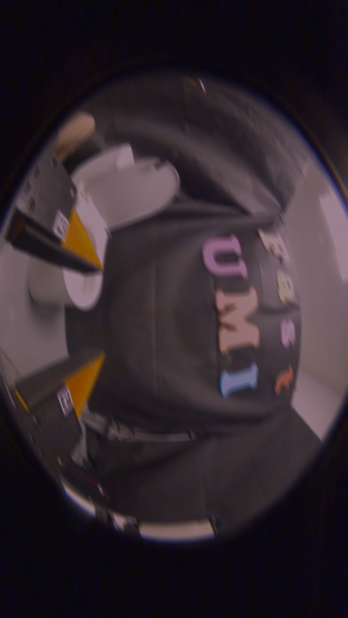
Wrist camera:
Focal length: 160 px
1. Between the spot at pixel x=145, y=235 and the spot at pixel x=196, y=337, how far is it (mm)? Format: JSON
{"answer_mm": 706}
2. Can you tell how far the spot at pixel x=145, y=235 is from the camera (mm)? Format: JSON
{"answer_mm": 872}
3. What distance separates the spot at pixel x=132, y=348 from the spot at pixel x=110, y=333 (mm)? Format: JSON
{"answer_mm": 177}
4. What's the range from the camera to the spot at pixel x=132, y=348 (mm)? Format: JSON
{"answer_mm": 809}
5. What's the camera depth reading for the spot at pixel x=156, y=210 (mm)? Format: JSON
{"answer_mm": 694}
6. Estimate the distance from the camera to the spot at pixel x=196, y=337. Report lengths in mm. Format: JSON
{"answer_mm": 825}
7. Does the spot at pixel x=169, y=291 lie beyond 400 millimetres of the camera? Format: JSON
{"answer": true}
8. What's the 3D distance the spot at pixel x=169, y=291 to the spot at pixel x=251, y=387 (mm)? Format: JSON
{"answer_mm": 859}
